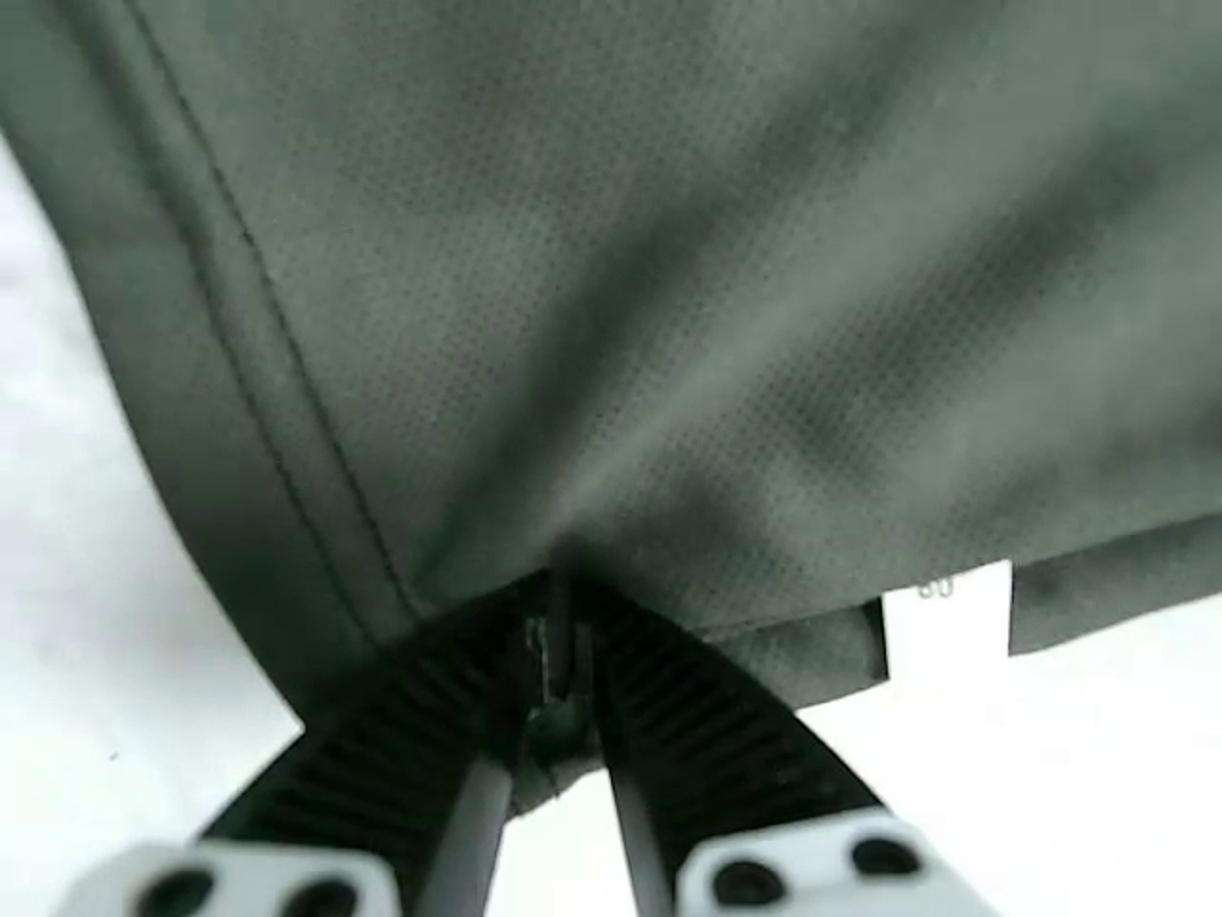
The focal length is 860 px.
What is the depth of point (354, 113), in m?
0.104
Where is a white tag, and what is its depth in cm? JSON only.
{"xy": [946, 604], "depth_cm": 12.6}
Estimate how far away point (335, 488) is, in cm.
12.0
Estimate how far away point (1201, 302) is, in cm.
11.2
